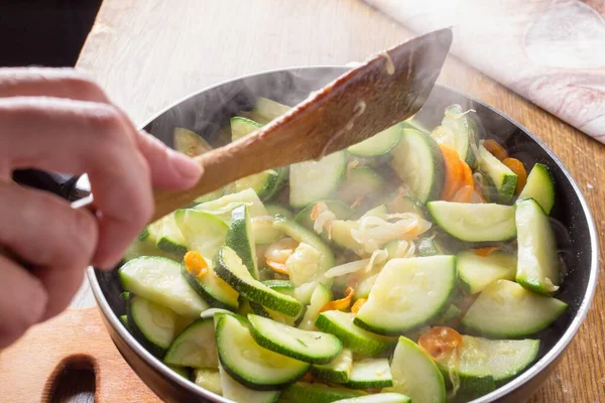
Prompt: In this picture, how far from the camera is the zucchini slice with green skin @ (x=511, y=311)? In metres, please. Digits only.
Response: 0.494

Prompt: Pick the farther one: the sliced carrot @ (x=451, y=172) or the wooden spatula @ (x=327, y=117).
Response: sliced carrot

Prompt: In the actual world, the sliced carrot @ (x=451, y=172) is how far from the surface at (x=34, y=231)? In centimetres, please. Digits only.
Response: 29.3

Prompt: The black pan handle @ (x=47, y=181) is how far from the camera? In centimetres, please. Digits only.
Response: 49.0

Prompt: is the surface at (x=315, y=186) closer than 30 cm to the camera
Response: No

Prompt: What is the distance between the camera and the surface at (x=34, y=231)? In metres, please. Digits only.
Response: 0.346

